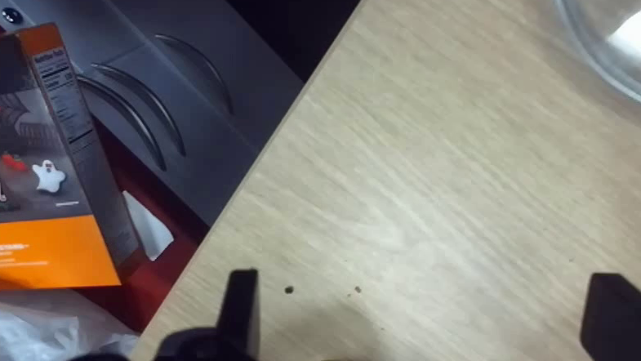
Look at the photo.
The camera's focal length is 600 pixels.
Question: At what distance from the camera does the spot at column 354, row 311 appear in cm? Just the number.
Answer: 35.6

Question: What's the length of the vector from the spot at column 429, row 26 to the spot at column 354, row 311 in cm? Just the number.
Answer: 17.0

Question: For this image, determine the depth of the spot at column 461, row 153. Answer in cm. Just the number.
Answer: 30.1

